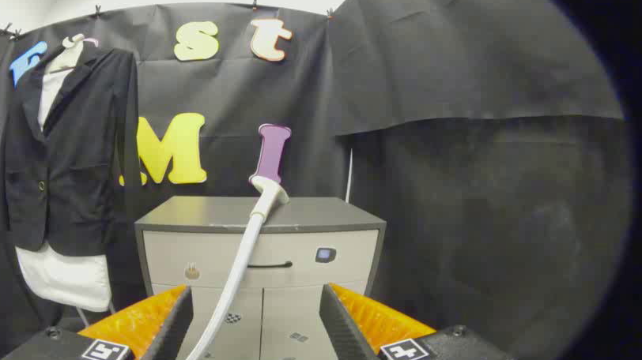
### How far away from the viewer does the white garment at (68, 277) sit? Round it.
In this image, the depth of the white garment at (68, 277) is roughly 33cm.

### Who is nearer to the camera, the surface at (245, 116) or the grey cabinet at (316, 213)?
Of the surface at (245, 116) and the grey cabinet at (316, 213), the camera is closer to the grey cabinet at (316, 213).

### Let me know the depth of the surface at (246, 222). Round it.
The surface at (246, 222) has a depth from the camera of 48cm.

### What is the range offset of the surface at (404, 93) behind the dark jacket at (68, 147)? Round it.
The distance from the camera to the surface at (404, 93) minus the distance to the dark jacket at (68, 147) comes out to 30cm.

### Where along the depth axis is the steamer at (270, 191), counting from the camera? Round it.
As far as I can tell, the steamer at (270, 191) is 59cm from the camera.

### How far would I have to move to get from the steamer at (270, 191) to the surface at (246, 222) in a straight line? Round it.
Between the steamer at (270, 191) and the surface at (246, 222), the distance is 13cm.

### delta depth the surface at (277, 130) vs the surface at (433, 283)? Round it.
In this image, the surface at (277, 130) is behind the surface at (433, 283) by roughly 40cm.

